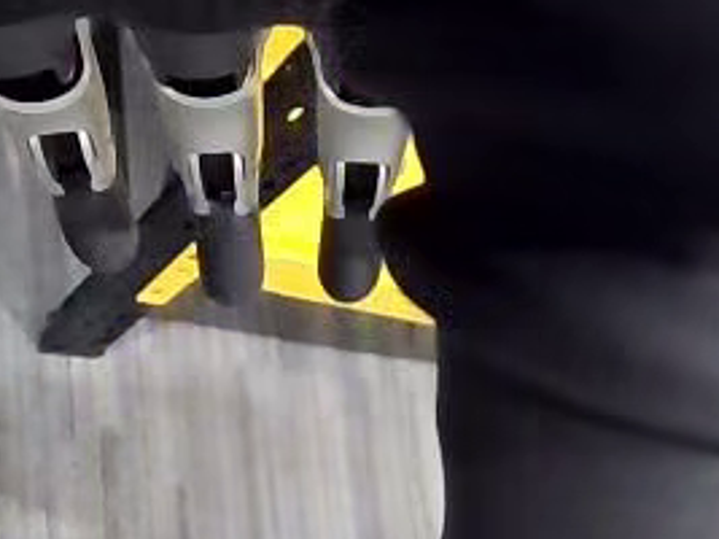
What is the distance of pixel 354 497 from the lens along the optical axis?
2.407ft

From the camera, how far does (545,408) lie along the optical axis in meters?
0.067

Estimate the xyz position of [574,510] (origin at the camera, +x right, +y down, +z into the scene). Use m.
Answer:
(0.019, 0.022, 0.070)

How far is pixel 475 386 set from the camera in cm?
7.0

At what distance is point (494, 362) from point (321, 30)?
3.5cm

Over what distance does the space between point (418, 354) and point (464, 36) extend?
0.793 metres

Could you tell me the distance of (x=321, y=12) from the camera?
78 millimetres

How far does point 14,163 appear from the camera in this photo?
0.672 meters

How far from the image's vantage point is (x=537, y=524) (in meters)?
0.073

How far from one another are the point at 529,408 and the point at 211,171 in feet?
0.388

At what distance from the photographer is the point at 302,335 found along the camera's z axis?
771 mm

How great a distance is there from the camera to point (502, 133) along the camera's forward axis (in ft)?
0.206

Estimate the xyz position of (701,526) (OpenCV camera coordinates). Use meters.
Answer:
(0.029, 0.022, 0.066)

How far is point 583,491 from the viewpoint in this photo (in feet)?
0.226

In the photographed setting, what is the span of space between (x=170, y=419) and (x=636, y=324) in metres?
0.635

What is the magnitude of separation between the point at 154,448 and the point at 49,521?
97 mm

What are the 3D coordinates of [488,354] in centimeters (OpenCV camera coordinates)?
(1.1, 0.7, 6.7)
